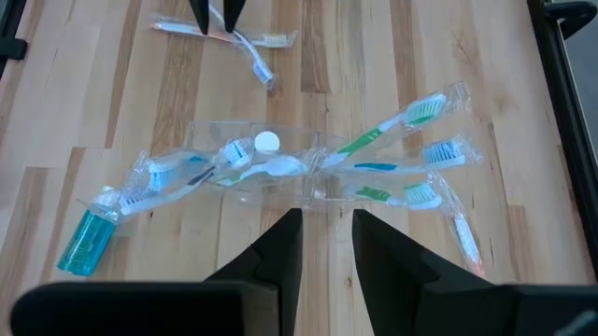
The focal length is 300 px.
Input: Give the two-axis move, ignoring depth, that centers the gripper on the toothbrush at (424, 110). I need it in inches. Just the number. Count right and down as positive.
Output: 2.9, -0.8
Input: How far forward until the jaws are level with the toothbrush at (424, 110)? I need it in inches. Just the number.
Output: 4.3
